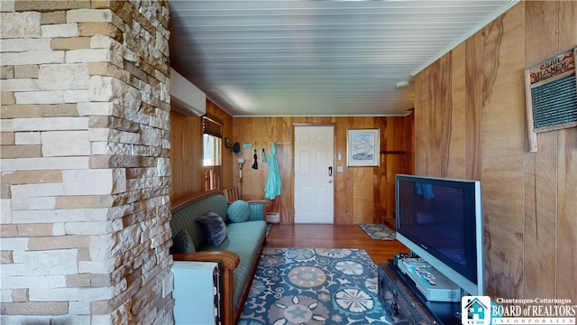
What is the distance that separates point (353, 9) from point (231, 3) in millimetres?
709

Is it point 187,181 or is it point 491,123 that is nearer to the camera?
point 491,123

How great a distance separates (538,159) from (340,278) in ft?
6.11

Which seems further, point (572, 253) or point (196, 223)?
point (196, 223)

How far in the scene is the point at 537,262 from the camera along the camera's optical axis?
1062 mm

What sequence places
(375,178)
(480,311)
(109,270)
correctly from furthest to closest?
(375,178) → (480,311) → (109,270)

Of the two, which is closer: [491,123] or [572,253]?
[572,253]

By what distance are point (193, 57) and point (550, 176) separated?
7.89 ft

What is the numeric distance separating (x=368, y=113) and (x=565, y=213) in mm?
3491

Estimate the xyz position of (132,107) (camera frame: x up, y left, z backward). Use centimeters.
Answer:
(24, 69, -97)

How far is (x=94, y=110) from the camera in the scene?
0.86 m

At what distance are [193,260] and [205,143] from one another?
2049mm

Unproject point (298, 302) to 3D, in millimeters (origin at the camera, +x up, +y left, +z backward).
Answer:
(-1223, -90, -1906)

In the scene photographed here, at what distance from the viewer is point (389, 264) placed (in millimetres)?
1816

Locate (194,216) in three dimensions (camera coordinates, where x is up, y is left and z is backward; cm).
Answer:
(-54, 94, -219)

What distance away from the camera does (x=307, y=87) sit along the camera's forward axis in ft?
8.83

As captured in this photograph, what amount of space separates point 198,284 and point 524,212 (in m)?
1.79

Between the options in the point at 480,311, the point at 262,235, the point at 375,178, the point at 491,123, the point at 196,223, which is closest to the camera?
the point at 480,311

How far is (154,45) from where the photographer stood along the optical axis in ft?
3.75

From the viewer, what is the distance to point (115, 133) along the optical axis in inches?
34.9

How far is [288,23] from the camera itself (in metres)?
1.40

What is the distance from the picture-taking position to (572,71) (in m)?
0.90

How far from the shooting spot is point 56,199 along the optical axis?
87 centimetres
